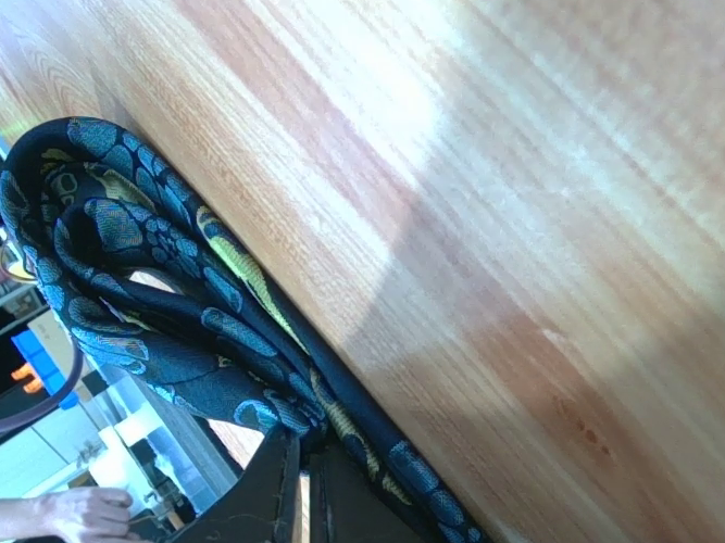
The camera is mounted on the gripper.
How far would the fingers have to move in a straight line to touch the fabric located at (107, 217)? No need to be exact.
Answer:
about 7 centimetres
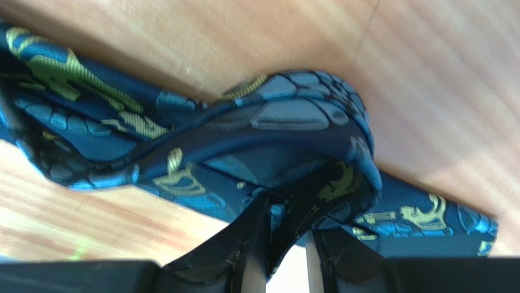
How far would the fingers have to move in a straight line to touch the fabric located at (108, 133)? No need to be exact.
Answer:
about 8 centimetres
